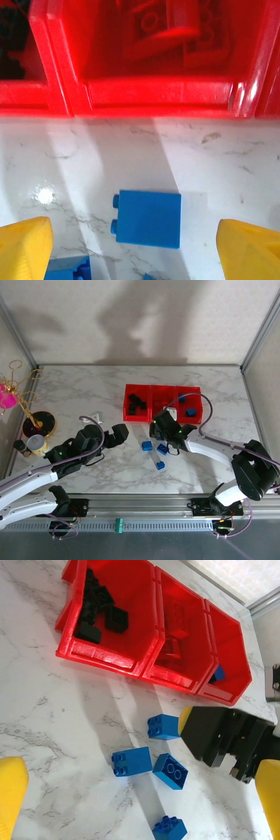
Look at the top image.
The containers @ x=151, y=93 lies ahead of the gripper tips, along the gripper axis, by 7.6 centimetres.
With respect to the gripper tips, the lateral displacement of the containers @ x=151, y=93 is 1.0 centimetres right.
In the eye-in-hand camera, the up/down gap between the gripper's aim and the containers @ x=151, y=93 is 3.9 centimetres up.
